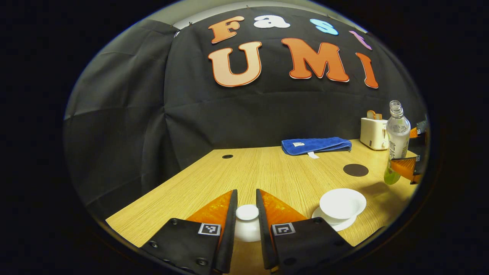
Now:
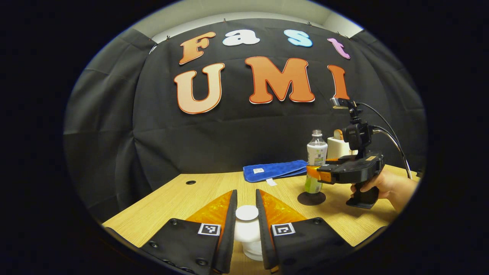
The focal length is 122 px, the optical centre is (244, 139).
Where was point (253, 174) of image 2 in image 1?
[294, 147]
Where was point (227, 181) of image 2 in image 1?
[266, 155]
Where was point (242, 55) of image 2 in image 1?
[276, 36]
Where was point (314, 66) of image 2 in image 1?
[344, 51]
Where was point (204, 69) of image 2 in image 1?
[240, 46]
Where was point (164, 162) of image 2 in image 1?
[197, 137]
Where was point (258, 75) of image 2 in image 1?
[295, 53]
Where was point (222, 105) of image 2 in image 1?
[262, 78]
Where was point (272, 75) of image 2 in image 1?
[309, 55]
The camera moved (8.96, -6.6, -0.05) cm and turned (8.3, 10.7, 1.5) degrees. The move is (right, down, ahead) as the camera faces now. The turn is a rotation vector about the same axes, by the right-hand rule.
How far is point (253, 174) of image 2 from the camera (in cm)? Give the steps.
Same point in image 1: (294, 147)
Lens distortion: too large to triangulate
Depth by eye ≈ 53.4 cm
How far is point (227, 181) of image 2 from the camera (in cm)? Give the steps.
Same point in image 1: (266, 155)
Lens distortion: too large to triangulate
Depth by eye ≈ 53.9 cm
